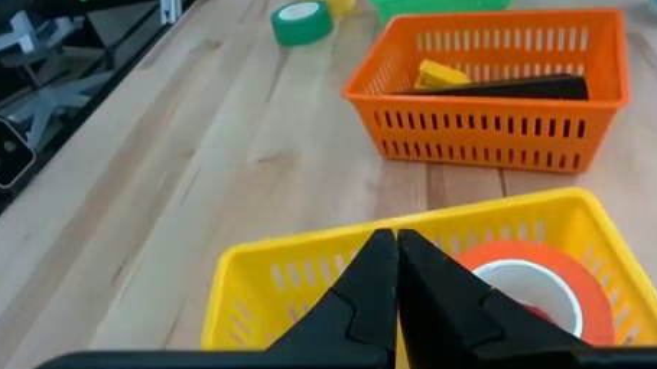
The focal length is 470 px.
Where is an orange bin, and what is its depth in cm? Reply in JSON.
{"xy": [487, 113], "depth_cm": 24.9}
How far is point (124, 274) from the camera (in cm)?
27.6
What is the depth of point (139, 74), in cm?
50.0
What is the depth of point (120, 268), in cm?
28.0
